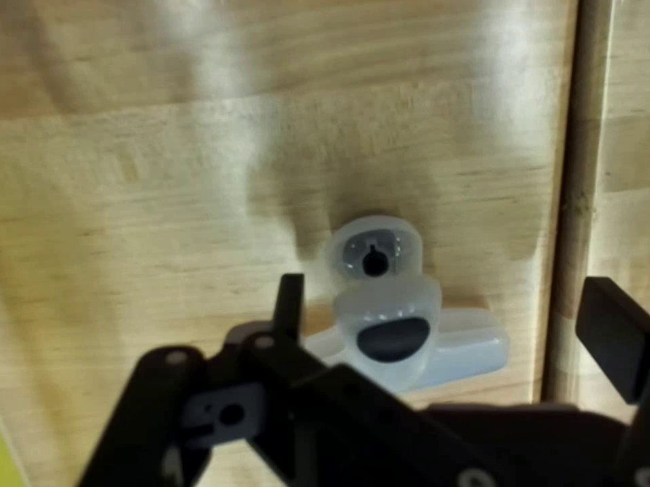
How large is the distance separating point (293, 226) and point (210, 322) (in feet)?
0.171

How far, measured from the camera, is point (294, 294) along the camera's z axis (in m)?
0.143

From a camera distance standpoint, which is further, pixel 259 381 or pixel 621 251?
pixel 621 251

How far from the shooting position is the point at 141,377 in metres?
0.104

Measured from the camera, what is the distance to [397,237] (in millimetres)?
166

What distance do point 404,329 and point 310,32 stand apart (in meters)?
0.094

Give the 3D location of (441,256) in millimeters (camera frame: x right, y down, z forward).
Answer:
(43, 5, 179)

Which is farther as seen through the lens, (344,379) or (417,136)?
(417,136)

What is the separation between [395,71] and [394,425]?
0.111m

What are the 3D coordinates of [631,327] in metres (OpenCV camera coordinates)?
(0.081, 0.022, 0.127)

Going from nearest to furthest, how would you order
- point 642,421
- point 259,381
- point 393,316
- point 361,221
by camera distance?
point 642,421 → point 259,381 → point 393,316 → point 361,221

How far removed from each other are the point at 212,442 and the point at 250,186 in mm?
85

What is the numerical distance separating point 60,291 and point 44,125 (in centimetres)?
6.2

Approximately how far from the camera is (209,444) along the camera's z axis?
0.116 metres

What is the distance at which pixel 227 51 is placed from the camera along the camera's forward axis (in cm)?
15.4

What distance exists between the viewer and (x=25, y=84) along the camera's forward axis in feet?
0.525

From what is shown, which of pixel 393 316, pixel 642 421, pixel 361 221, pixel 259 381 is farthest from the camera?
pixel 361 221

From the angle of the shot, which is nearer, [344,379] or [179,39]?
[344,379]

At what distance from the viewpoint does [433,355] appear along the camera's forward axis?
0.169m

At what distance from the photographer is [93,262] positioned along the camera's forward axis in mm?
185

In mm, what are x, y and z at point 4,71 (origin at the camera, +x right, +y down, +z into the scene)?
(-98, -53, 159)

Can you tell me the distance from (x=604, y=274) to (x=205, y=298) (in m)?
0.150

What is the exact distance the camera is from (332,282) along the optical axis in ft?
0.601
